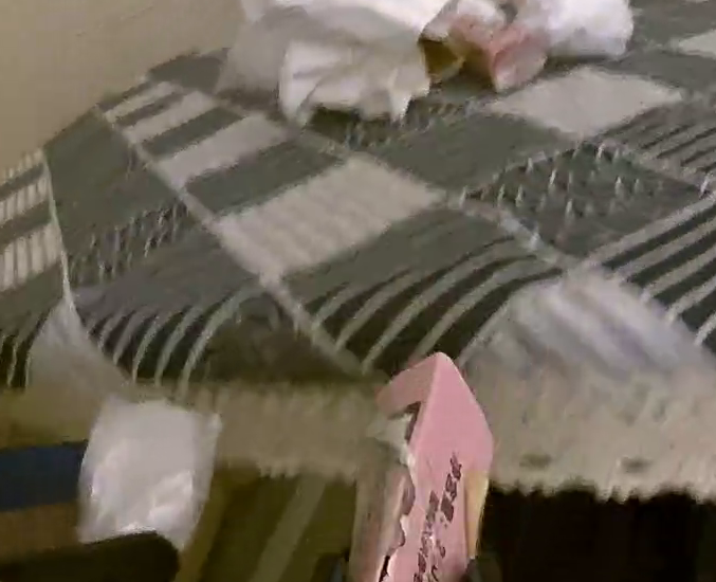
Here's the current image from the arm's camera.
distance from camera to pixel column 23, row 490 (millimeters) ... 164
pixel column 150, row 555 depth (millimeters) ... 143
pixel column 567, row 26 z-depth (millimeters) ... 333
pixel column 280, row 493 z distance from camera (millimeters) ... 1098
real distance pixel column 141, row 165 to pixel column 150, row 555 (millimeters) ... 330
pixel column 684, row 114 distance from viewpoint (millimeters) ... 270
